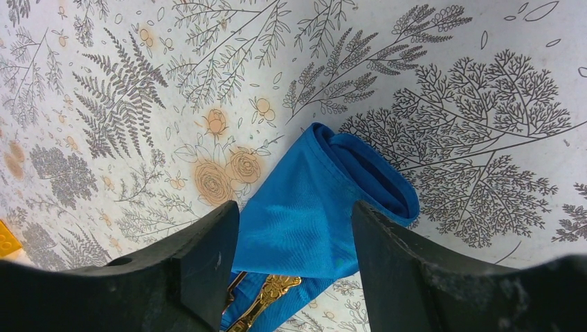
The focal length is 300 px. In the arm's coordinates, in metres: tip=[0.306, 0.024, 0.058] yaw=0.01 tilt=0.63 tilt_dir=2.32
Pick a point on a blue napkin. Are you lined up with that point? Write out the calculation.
Blue napkin: at (331, 172)
Going straight down, the gripper lands at: (315, 184)
Error right in the picture ≈ 0.010 m
Error up in the picture ≈ 0.010 m
Picture right, in the arm's axes = (cos(yaw), sin(yaw)) = (cos(0.01), sin(0.01)) = (1.000, 0.010)
Picture up, in the arm's axes = (-sin(yaw), cos(yaw)) = (-0.010, 1.000)
Move = error right * picture right + error up * picture up = 0.010 * (1.000, 0.010) + 0.010 * (-0.010, 1.000) = (0.010, 0.010) m
New position = tip + move = (0.306, 0.024) + (0.010, 0.010) = (0.316, 0.034) m
Distance to move = sqrt(0.010^2 + 0.010^2) = 0.014 m
Lined up (within 0.02 m)? 0.014 < 0.02, so yes
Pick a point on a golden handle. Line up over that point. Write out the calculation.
Golden handle: at (277, 283)
Going straight down, the gripper lands at: (315, 184)
Error right in the picture ≈ -0.035 m
Error up in the picture ≈ -0.103 m
Picture right, in the arm's axes = (cos(yaw), sin(yaw)) = (cos(0.01), sin(0.01)) = (1.000, 0.010)
Picture up, in the arm's axes = (-sin(yaw), cos(yaw)) = (-0.010, 1.000)
Move = error right * picture right + error up * picture up = -0.035 * (1.000, 0.010) + (-0.103) * (-0.010, 1.000) = (-0.034, -0.103) m
New position = tip + move = (0.306, 0.024) + (-0.034, -0.103) = (0.272, -0.079) m
Distance to move = sqrt((-0.034)^2 + (-0.103)^2) = 0.108 m
Lined up before the move (within 0.02 m)? 0.108 >= 0.02, so no
